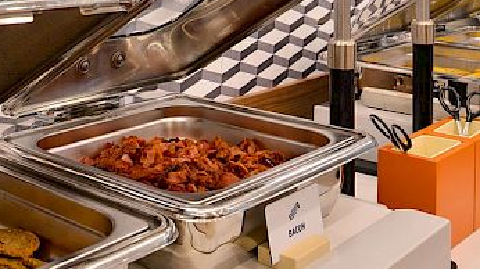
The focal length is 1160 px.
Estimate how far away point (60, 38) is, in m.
1.337
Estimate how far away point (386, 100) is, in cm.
194.9
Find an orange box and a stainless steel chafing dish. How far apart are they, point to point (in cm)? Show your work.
Orange box: pixel (432, 179), depth ~ 143.5 cm
Stainless steel chafing dish: pixel (190, 117), depth ~ 154.6 cm
Difference in the image plane ~ 30.3 cm
Depth difference = 154.6 - 143.5 = 11.1 cm
Total distance = sqrt(difference in the image plane**2 + depth difference**2) = sqrt(30.3**2 + 11.1**2) = 32.3 cm
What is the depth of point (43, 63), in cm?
137.3
